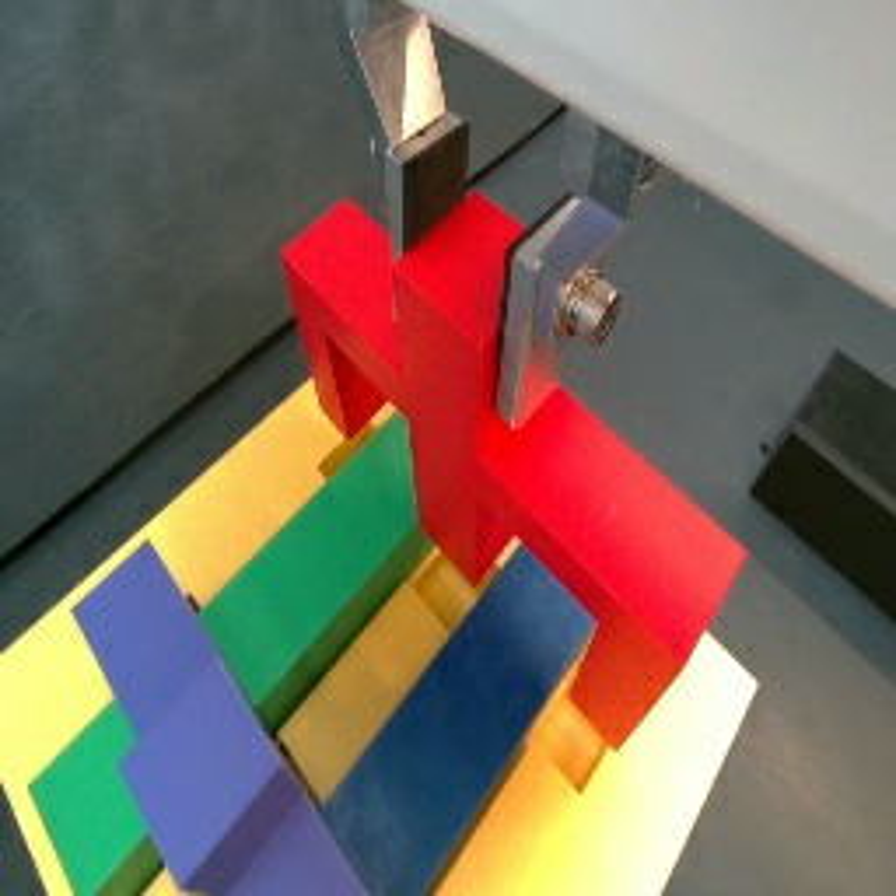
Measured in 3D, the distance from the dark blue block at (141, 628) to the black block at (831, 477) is 13 inches.
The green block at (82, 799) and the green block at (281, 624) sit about 3 inches from each other.
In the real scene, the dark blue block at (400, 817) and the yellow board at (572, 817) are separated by 3 inches, point to point.
